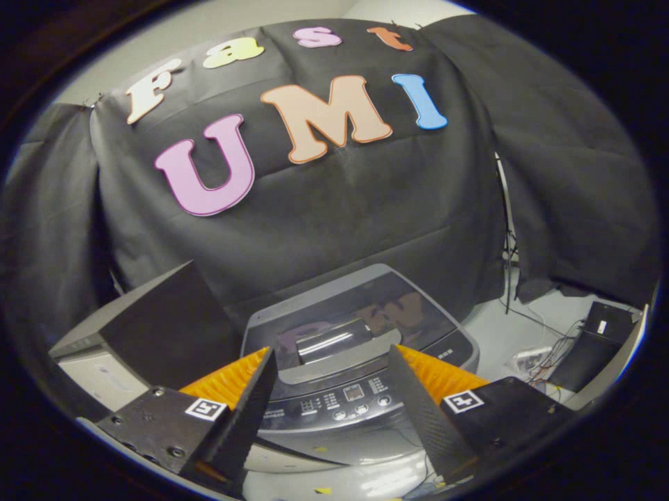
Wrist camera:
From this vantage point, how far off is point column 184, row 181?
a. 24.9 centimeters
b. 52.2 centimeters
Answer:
b. 52.2 centimeters
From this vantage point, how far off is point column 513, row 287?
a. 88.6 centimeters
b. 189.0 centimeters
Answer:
a. 88.6 centimeters
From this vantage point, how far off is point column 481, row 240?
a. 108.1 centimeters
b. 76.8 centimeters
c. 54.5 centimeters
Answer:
b. 76.8 centimeters
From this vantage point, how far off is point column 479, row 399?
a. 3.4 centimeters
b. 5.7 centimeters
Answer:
b. 5.7 centimeters
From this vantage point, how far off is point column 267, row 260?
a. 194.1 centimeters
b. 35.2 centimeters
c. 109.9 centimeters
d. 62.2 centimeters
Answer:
d. 62.2 centimeters
